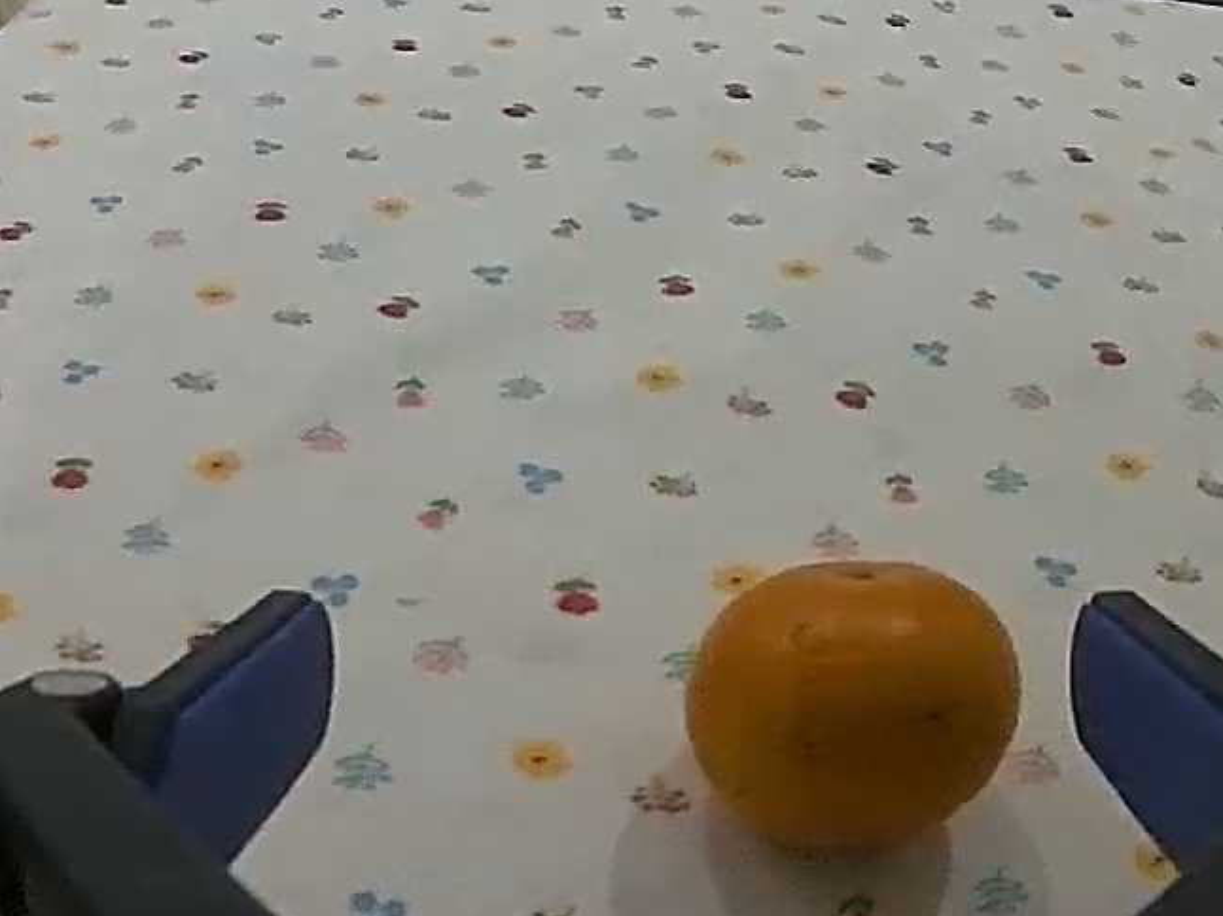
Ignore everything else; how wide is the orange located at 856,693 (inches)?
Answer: 1.7 inches
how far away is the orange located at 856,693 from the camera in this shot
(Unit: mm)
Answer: 167 millimeters
